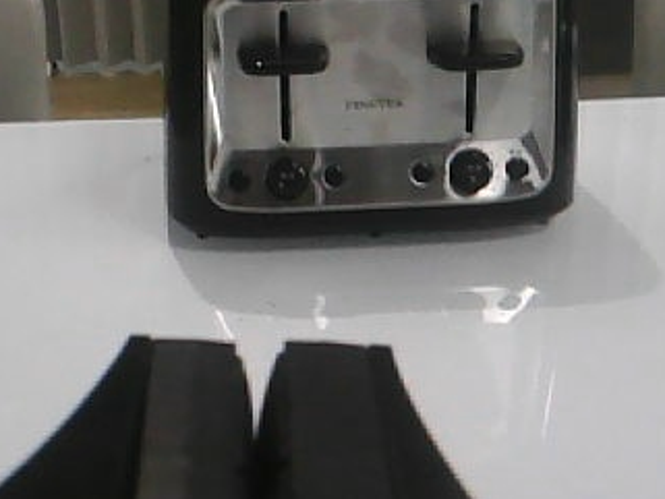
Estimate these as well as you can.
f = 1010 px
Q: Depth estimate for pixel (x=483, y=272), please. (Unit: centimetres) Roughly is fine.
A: 62 cm
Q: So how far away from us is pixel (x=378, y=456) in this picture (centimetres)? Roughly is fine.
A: 10 cm
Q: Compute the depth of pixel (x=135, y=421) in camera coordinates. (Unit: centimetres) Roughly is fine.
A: 10 cm
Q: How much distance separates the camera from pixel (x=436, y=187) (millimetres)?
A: 637 mm
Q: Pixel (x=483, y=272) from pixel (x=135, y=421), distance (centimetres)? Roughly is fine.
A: 53 cm
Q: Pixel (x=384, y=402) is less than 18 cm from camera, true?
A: yes
